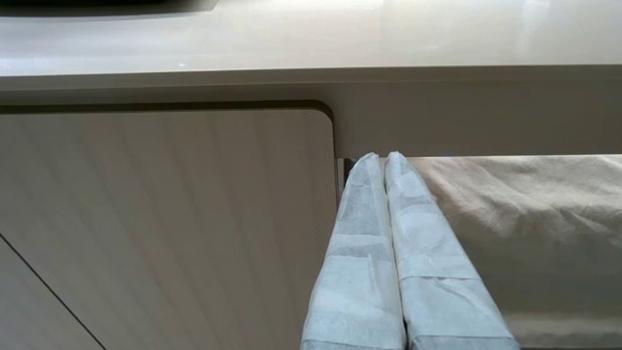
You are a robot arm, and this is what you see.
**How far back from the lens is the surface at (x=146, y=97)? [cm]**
Around 39.3 cm.

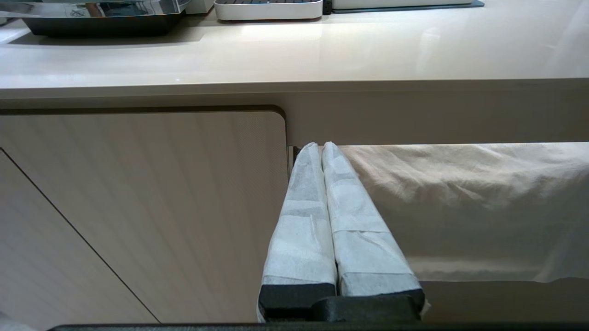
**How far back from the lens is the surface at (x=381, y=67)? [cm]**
Around 38.0 cm.

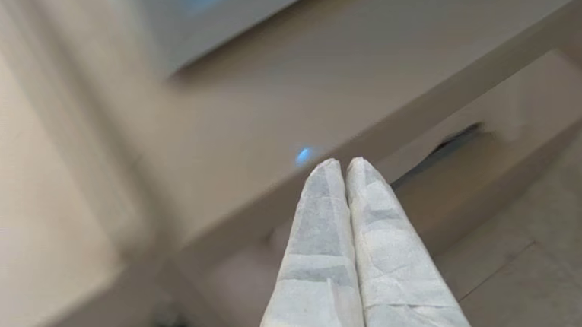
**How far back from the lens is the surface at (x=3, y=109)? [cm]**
Around 38.1 cm.

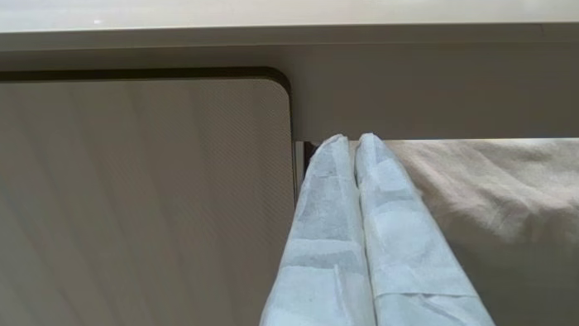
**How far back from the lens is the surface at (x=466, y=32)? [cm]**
Around 35.8 cm.

